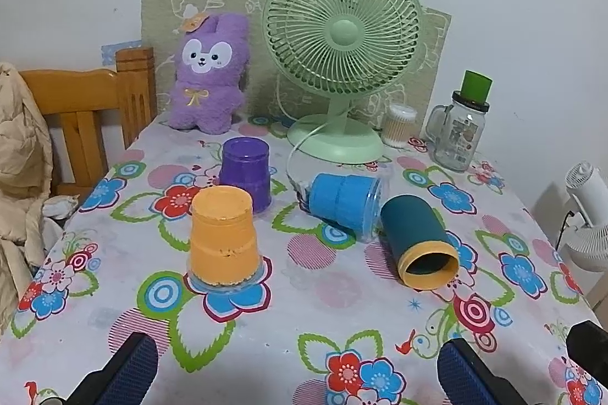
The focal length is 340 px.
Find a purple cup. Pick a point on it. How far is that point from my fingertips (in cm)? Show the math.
Where the fingertips would meet: pixel (294, 326), depth ≈ 13.1 cm
Purple cup: pixel (243, 156), depth ≈ 35.3 cm
Ahead = object depth − fingertip depth = 35.3 − 13.1 = 22.2 cm
Right of the fingertips ≈ -5.5 cm
Down from the fingertips ≈ -12.3 cm
Distance = √(ahead² + right² + down²) = √(22.2² + (-5.5)² + (-12.3)²) = 26.0 cm
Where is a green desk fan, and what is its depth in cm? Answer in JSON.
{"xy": [341, 17], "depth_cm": 35.5}
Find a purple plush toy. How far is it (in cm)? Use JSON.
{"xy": [213, 54], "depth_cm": 50.0}
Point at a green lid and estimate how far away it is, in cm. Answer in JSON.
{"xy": [476, 87], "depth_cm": 48.2}
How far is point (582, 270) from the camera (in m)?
0.73
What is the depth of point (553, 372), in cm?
26.3
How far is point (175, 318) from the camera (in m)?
0.28
